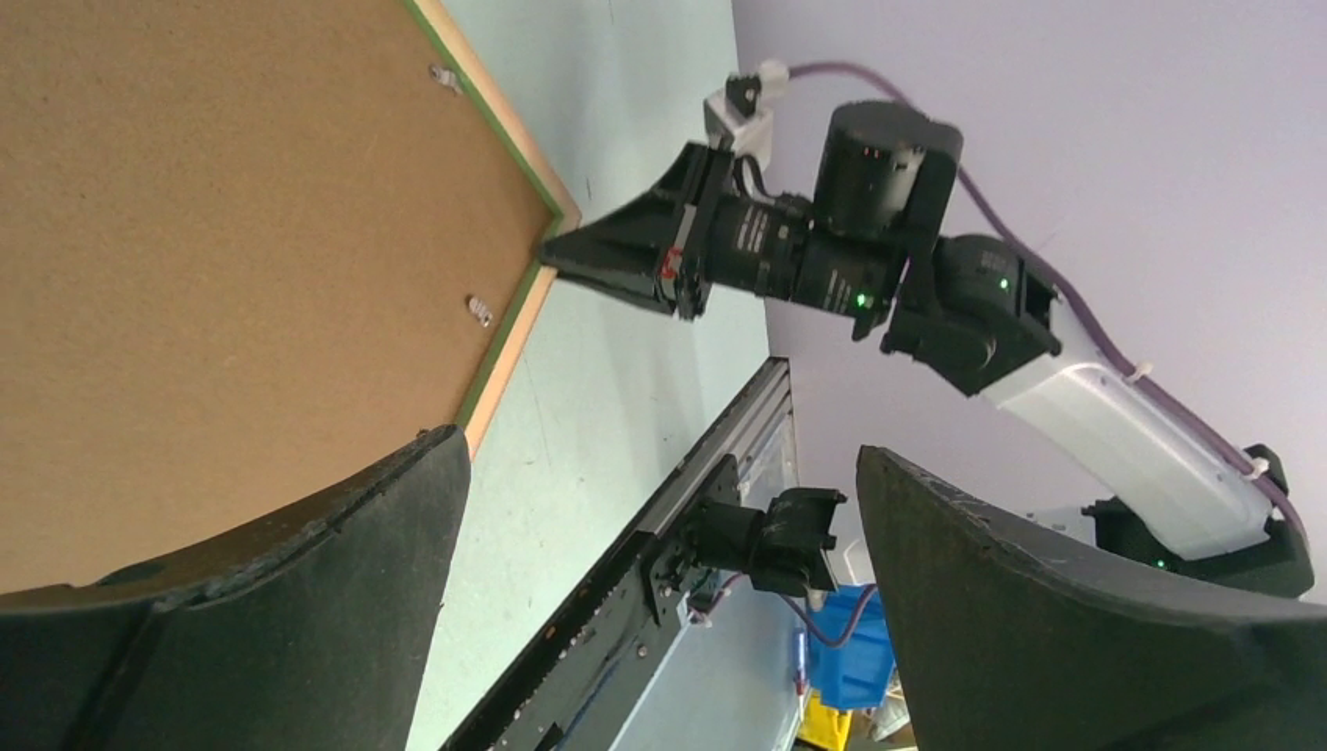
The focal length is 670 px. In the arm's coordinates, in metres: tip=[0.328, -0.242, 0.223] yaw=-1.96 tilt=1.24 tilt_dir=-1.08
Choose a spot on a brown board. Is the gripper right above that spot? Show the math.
Brown board: pixel (269, 199)
Where the gripper would land: (173, 412)
Offset right in the picture ≈ 0.039 m
Offset up in the picture ≈ 0.085 m
Picture right, in the arm's axes = (cos(yaw), sin(yaw)) = (cos(-1.96), sin(-1.96)) = (-0.379, -0.925)
Picture up, in the arm's axes = (-sin(yaw), cos(yaw)) = (0.925, -0.379)
Move = offset right * picture right + offset up * picture up = 0.039 * (-0.379, -0.925) + 0.085 * (0.925, -0.379) = (0.064, -0.068) m
Goal = tip + move = (0.328, -0.242) + (0.064, -0.068) = (0.392, -0.310) m
Length of the move = sqrt(0.064^2 + (-0.068)^2) = 0.093 m
Lined up (within 0.02 m)? 0.093 >= 0.02, so no
